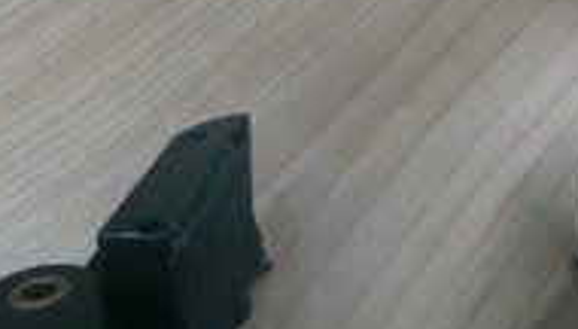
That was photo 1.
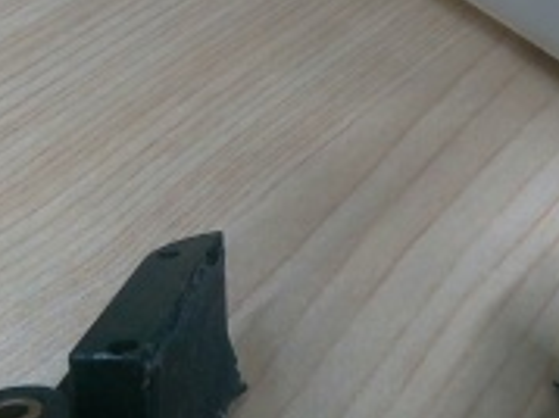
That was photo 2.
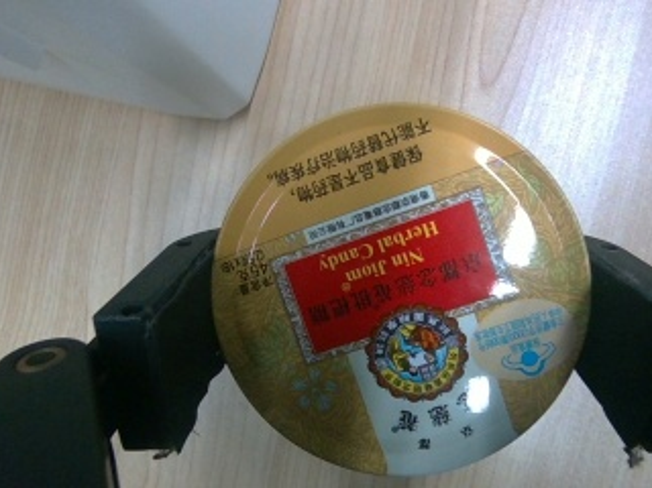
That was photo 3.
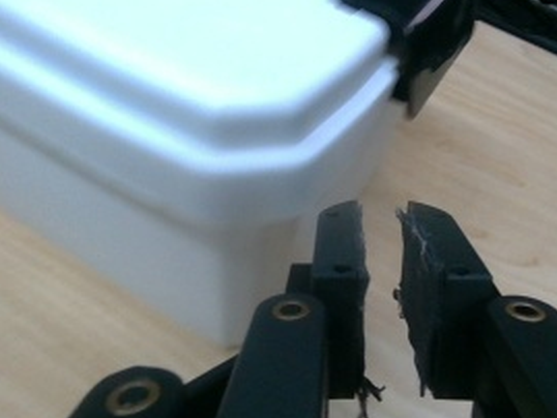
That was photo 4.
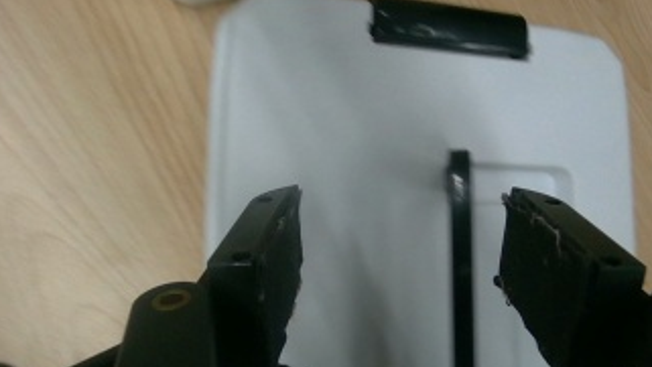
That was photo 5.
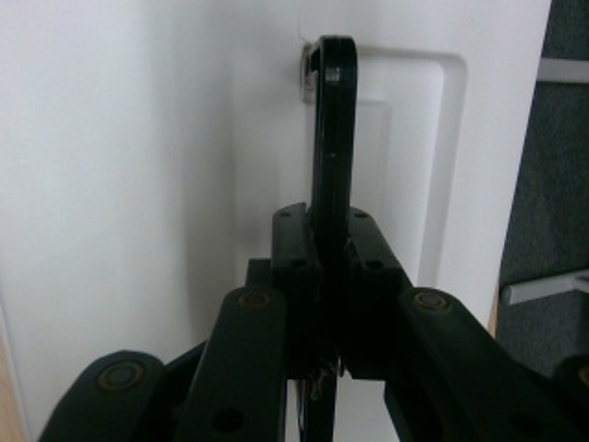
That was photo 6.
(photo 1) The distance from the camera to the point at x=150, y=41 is 0.13 metres.
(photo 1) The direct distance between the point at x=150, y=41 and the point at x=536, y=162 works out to 0.08 metres.
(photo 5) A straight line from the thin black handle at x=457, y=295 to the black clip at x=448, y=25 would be 0.10 metres long.
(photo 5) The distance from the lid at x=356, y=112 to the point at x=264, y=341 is 0.10 metres.
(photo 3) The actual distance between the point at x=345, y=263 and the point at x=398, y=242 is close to 0.01 metres.
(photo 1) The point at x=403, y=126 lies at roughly 0.12 metres from the camera.
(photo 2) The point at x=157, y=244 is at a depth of 0.12 metres.
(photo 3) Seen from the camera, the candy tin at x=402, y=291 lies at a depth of 0.08 metres.
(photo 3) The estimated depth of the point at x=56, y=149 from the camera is 0.18 metres.
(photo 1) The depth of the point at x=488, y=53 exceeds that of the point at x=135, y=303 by 0.05 metres.
